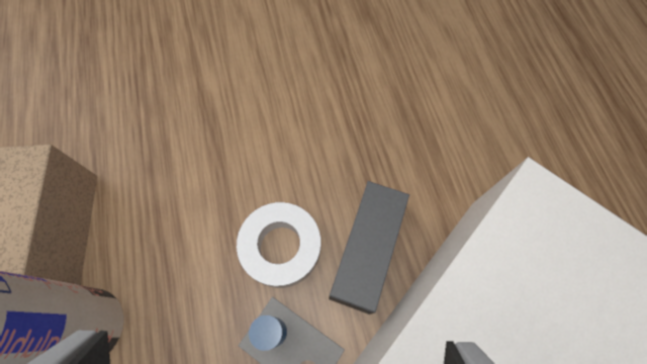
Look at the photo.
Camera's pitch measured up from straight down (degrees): 21°
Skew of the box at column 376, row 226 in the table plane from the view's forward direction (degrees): 19°
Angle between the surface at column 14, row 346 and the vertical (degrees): 0°
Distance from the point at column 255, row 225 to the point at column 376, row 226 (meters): 0.09 m
